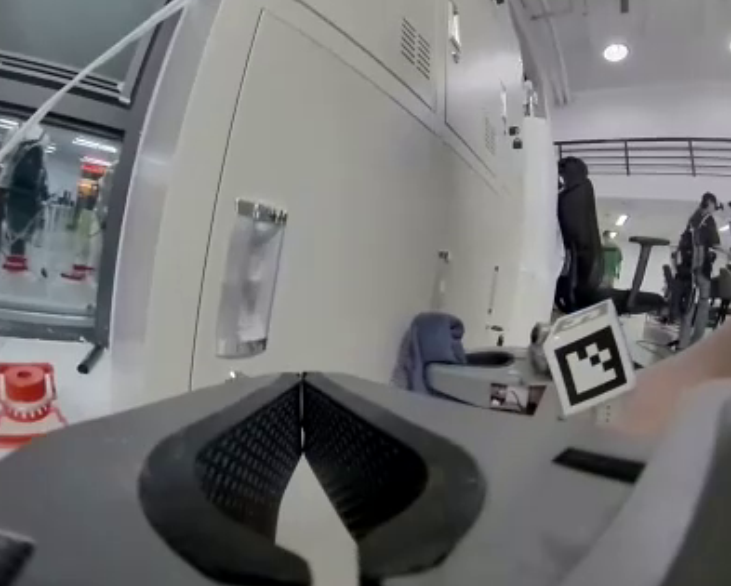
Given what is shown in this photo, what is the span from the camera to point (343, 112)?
0.682ft

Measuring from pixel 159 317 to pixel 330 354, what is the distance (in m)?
0.152

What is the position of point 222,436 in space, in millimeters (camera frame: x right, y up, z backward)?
(-33, -37, -63)

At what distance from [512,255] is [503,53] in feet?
1.861

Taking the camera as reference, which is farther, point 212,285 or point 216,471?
point 212,285

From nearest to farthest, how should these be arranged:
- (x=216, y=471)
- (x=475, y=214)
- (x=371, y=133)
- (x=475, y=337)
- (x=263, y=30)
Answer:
(x=216, y=471)
(x=263, y=30)
(x=371, y=133)
(x=475, y=214)
(x=475, y=337)

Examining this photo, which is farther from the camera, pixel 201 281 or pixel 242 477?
pixel 201 281

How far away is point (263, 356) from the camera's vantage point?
7.93 inches

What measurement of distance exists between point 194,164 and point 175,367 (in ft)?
0.416

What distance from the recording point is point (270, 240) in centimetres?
18.4

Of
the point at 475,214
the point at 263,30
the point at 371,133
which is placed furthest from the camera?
the point at 475,214

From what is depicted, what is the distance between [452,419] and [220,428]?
0.201 ft

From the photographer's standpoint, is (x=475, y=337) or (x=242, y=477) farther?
(x=475, y=337)

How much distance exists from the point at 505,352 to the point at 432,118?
0.965 feet

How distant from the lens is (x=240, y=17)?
11.9 cm

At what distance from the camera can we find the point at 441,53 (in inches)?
12.87

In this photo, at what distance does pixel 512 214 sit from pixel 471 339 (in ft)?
1.155

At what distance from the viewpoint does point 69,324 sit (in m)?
0.523

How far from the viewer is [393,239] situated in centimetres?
29.5

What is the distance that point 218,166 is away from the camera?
0.141 m

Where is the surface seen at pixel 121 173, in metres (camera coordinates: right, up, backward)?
(-0.647, 0.296, -0.524)

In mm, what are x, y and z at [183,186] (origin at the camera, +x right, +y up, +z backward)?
(-102, 58, -129)

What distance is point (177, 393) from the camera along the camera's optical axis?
0.156 metres
